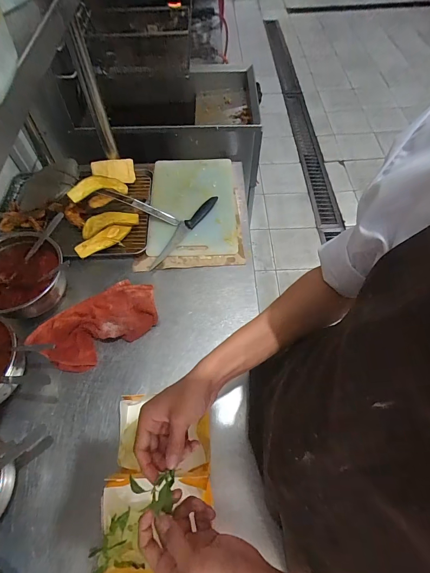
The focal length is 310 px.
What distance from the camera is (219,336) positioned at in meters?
0.654

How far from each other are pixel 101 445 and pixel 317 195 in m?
1.946

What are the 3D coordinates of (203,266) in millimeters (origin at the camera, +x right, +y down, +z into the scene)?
(-28, -50, 749)

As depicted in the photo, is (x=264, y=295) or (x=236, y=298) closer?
(x=236, y=298)

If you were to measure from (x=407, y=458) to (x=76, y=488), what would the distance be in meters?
0.548

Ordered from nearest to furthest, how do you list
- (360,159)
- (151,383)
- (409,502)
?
(409,502) → (151,383) → (360,159)

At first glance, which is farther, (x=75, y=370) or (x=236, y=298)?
(x=236, y=298)

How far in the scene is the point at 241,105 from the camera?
4.021 feet

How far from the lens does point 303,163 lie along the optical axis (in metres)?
2.182

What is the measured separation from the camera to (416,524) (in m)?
0.207

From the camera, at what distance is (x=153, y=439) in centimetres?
39.3

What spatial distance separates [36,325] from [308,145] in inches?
86.77

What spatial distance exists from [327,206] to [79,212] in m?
1.657

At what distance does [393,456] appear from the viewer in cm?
22.4

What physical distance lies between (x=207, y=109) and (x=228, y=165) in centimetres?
46.7

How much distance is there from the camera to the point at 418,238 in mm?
217

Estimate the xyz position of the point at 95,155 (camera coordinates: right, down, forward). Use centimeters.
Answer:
(-48.0, -52.3, 122.7)

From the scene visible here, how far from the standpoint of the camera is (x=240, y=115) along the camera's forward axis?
113.3 centimetres

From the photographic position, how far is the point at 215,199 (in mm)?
844

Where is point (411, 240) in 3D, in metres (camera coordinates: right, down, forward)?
(0.142, -0.033, 0.221)

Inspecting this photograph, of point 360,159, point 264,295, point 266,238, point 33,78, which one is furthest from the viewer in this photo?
point 360,159

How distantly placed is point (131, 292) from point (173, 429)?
0.398 meters
